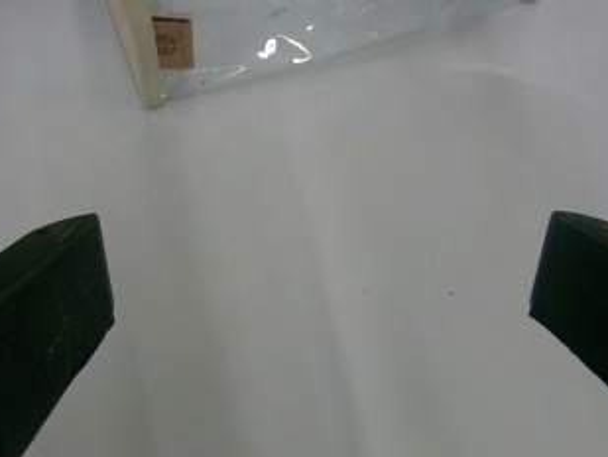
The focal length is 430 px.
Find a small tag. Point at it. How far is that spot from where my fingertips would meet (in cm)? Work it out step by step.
Where the fingertips would meet: pixel (324, 261), depth: about 11.2 cm
Small tag: pixel (174, 28), depth: about 19.4 cm
Ahead = object depth - fingertip depth = 19.4 - 11.2 = 8.2 cm
Right of the fingertips: about -6.2 cm
Down from the fingertips: about -10.1 cm
Straight-line distance = sqrt(ahead^2 + right^2 + down^2) = sqrt(8.2^2 + (-6.2)^2 + (-10.1)^2) = 14.4 cm
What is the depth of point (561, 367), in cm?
22.2
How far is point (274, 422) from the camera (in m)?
0.212
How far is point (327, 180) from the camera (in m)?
0.239
